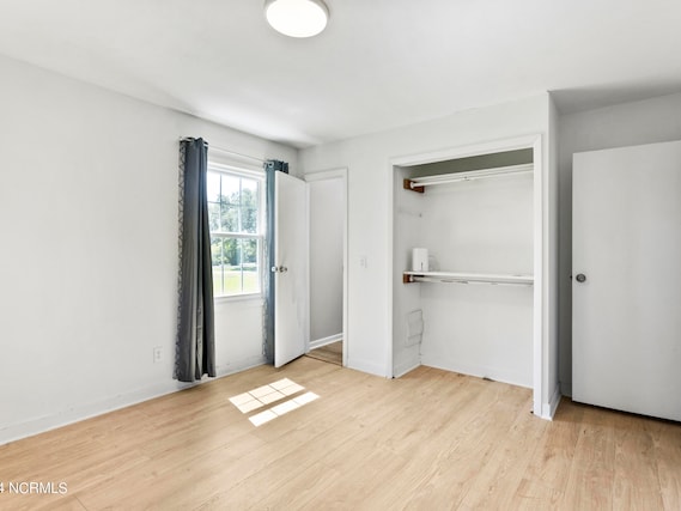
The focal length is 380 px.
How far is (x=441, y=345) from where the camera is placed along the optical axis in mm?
3992

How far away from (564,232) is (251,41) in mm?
2895

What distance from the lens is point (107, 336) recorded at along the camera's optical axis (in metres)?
2.88

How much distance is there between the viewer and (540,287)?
2.84 meters

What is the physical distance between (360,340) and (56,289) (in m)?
2.60

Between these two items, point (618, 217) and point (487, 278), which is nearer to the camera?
point (618, 217)

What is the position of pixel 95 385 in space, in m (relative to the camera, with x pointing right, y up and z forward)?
(-1.80, -0.96, 2.82)

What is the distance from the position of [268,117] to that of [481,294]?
2.61 meters

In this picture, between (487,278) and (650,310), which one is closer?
(650,310)

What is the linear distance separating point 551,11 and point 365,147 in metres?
2.18

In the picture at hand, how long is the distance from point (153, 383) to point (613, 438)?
3.40 meters

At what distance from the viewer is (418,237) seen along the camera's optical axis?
4100mm

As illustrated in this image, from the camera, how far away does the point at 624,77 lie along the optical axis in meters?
2.57

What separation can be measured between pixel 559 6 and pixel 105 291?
3340mm

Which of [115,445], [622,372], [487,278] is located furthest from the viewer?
[487,278]

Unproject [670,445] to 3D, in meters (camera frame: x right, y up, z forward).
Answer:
(2.08, -1.20, 2.38)

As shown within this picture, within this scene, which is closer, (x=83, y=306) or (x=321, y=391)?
(x=83, y=306)

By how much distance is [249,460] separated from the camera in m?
2.23

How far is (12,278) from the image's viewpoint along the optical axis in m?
2.45

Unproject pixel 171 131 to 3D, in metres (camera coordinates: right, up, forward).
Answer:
(-1.44, 1.06, 3.26)

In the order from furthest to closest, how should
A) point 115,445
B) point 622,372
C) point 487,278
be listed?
point 487,278 → point 622,372 → point 115,445

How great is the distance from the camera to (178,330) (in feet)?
10.8

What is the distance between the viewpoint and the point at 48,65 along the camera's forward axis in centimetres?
251
